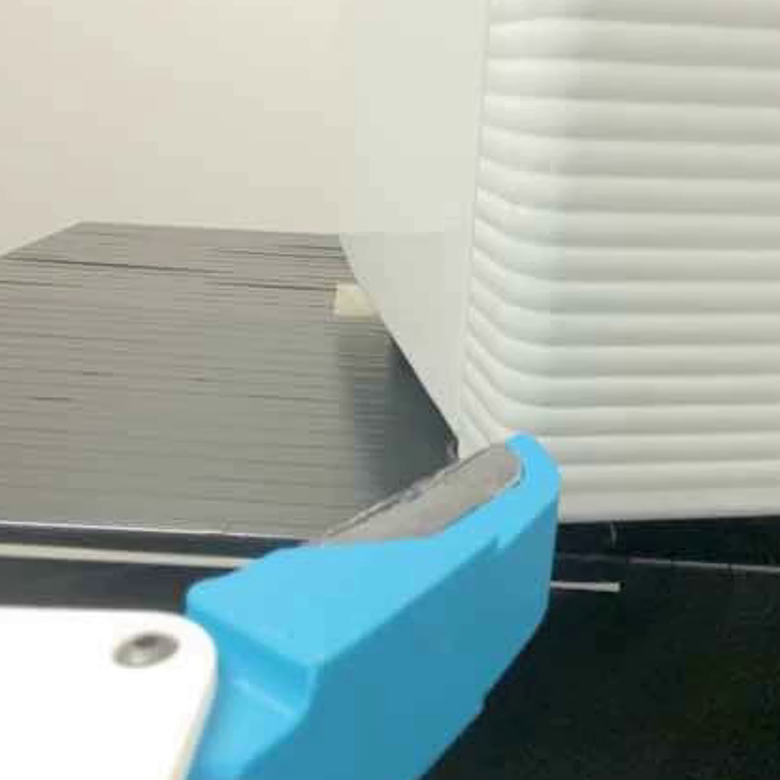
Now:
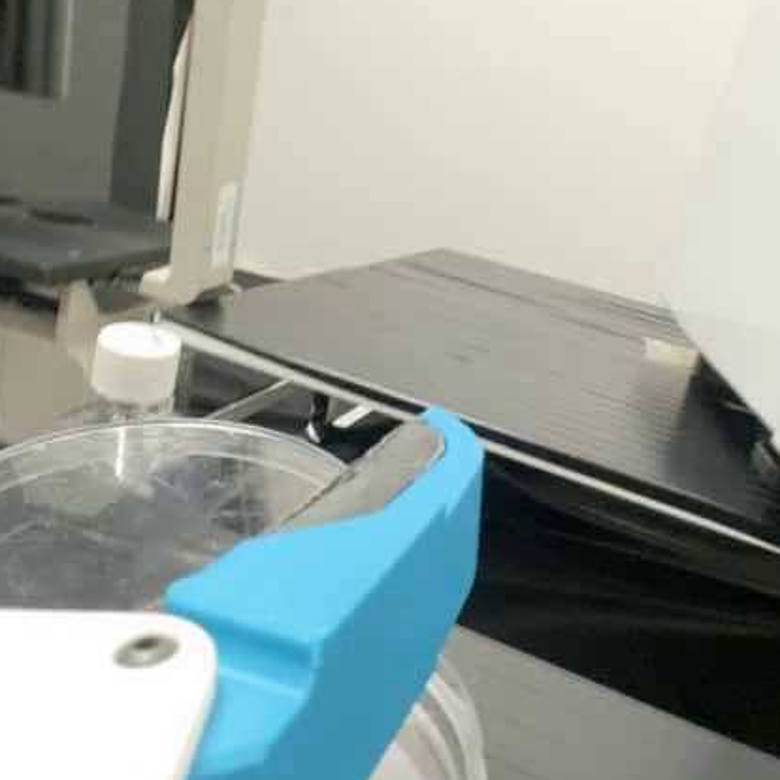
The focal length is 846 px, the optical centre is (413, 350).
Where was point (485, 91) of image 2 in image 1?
[80, 18]
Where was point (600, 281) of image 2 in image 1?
[283, 220]
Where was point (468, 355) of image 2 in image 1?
[70, 389]
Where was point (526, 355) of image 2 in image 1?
[164, 360]
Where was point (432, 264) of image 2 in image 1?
[56, 251]
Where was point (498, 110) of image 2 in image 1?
[103, 39]
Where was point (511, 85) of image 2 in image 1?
[110, 6]
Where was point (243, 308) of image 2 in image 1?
out of view
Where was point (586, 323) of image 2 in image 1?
[259, 283]
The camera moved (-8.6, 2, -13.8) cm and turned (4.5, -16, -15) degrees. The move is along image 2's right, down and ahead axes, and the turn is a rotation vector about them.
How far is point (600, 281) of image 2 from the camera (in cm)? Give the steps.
Same point in image 1: (283, 220)
Lens distortion: small
Corrected for the turn = (283, 220) rotated by (-4.5, 16, 15) degrees = (548, 289)
Disparity in x = 548 − 600 = -52 px
Pixels from centre = 548 − 413 = 135 px
Depth = (focal length × move right − pixels from centre × move ahead) ÷ disparity = (846 × (-8.6) − 135 × (-13.8)) ÷ (-52) = (-7275.6 − (-1863)) ÷ (-52) = -5412.6 ÷ (-52) = 104.1 cm
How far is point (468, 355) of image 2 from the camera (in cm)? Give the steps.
Same point in image 1: (70, 389)
Lens distortion: small
Corrected for the turn = (70, 389) rotated by (-4.5, 16, 15) degrees = (313, 396)
Disparity in x = 313 − 468 = -155 px
Pixels from centre = 313 − 413 = -100 px
Depth = (focal length × move right − pixels from centre × move ahead) ÷ disparity = (846 × (-8.6) − (-100) × (-13.8)) ÷ (-155) = (-7275.6 − 1380) ÷ (-155) = -8655.6 ÷ (-155) = 55.8 cm
